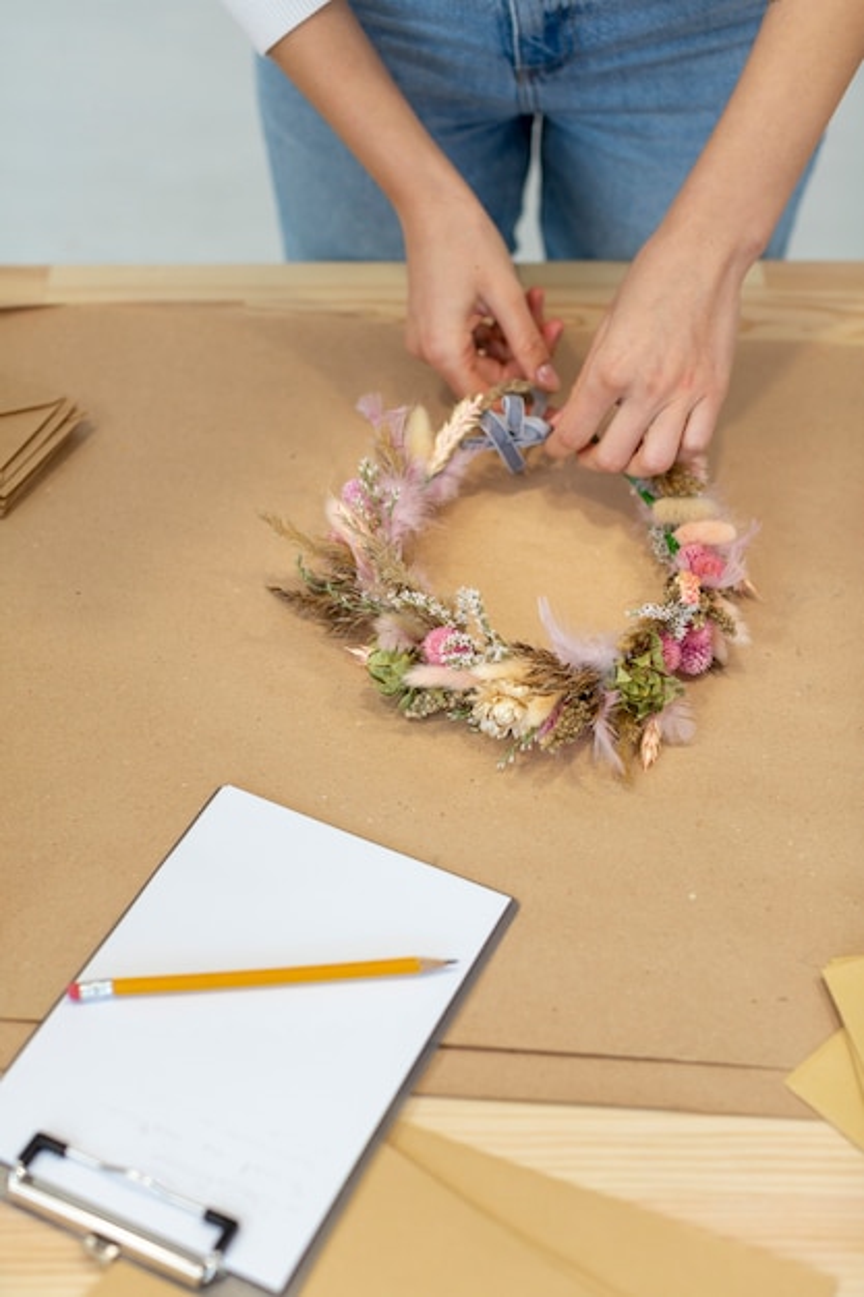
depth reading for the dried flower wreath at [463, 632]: 1.118 metres
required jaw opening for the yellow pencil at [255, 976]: 0.008 metres
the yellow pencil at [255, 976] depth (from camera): 1.003 metres
